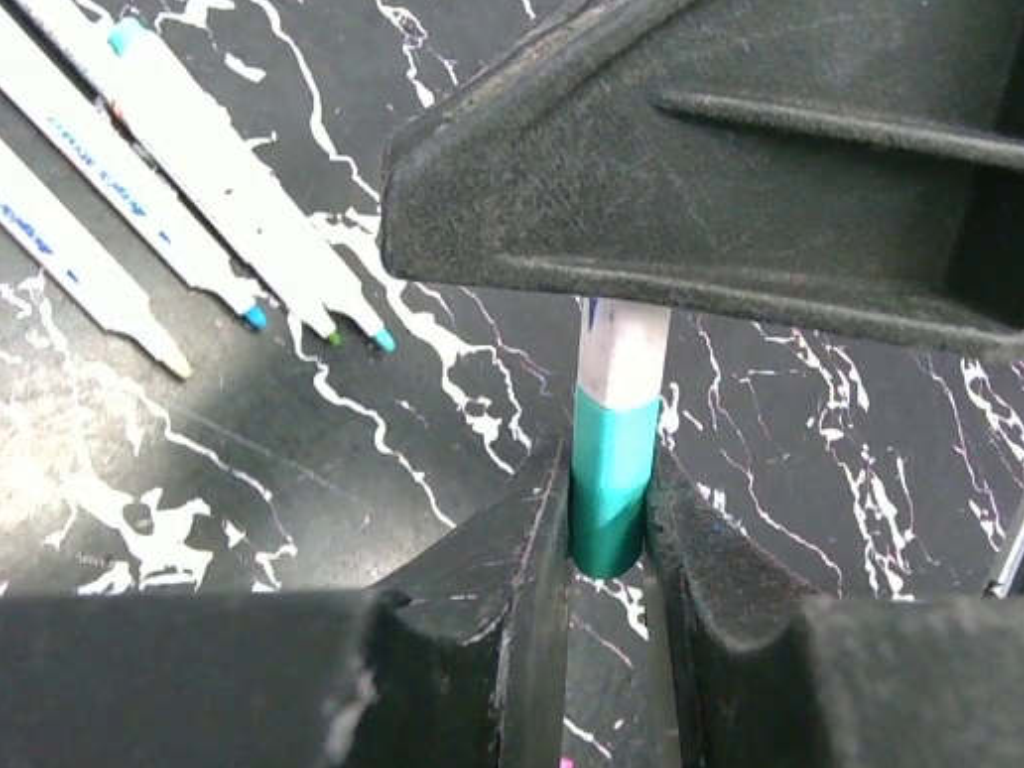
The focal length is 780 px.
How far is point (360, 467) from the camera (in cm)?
23.0
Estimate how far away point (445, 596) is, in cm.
7.8
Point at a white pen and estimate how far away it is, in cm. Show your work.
Location: (38, 221)
Opposite edges: (61, 286), (102, 248)
Size in the image = √((102 − 61)² + (286 − 248)²) = 56 px
Physical size ≈ 1.3 cm
Distance from the camera = focal length × physical size ÷ size in the image = 780 × 1.3 ÷ 56 = 18.1 cm
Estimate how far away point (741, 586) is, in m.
0.081
